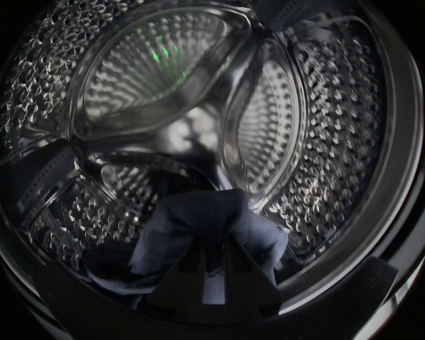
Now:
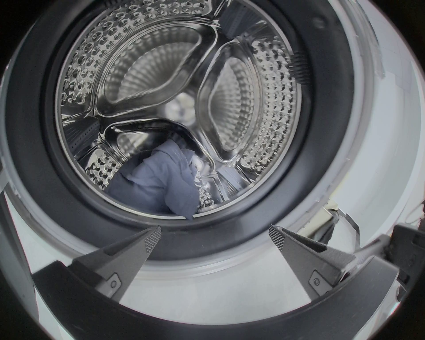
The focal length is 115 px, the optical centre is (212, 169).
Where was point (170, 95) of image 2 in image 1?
[177, 112]
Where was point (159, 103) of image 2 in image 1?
[161, 123]
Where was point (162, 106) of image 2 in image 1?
[164, 128]
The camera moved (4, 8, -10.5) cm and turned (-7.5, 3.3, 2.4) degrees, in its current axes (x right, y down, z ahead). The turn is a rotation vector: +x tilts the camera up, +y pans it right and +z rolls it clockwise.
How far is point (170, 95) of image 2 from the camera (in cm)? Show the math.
In image 1: (177, 112)
Lens distortion: too large to triangulate
Depth: about 24.3 cm
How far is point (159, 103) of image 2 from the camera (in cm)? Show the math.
In image 1: (161, 123)
Lens distortion: too large to triangulate
Depth: about 24.7 cm
